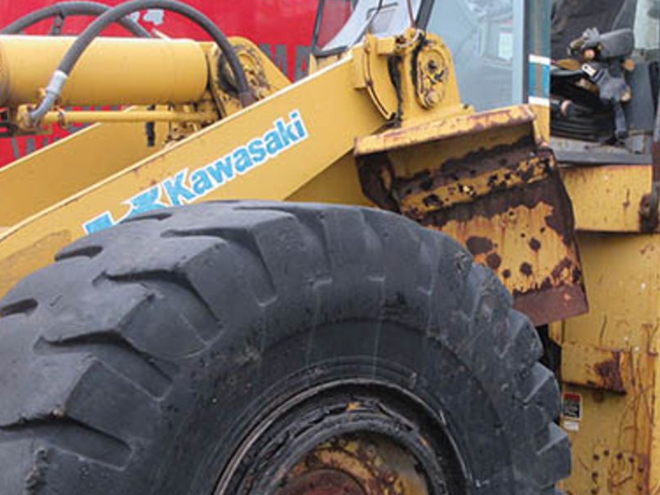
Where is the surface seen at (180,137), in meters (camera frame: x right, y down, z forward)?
(-0.55, -0.41, 4.30)

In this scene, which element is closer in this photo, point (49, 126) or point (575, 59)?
point (49, 126)

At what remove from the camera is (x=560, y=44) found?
491 centimetres

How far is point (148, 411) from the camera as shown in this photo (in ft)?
7.68

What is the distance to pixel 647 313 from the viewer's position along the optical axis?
3866 mm

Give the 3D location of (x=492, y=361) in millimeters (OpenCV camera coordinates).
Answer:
(426, 299, 2936)

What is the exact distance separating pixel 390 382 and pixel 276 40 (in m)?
5.80

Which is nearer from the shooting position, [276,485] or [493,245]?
[276,485]

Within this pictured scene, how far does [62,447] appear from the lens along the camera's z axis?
223 centimetres

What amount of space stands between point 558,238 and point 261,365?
1.42 metres

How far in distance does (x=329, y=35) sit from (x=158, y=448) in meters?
2.94

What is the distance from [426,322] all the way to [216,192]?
0.70 meters

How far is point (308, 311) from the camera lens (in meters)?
2.61

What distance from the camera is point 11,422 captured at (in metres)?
2.25

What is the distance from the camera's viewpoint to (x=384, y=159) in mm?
3509

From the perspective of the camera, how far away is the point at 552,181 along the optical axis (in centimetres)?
357

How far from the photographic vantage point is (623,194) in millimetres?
3916

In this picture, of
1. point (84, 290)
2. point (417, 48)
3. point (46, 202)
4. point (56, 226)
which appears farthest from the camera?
point (46, 202)

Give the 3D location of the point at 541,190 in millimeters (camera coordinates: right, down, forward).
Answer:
(675, -183, 3578)

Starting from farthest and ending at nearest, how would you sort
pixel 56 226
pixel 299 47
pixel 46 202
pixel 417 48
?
1. pixel 299 47
2. pixel 46 202
3. pixel 417 48
4. pixel 56 226

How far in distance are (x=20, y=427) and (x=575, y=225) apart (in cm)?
227

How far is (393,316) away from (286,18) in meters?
5.84
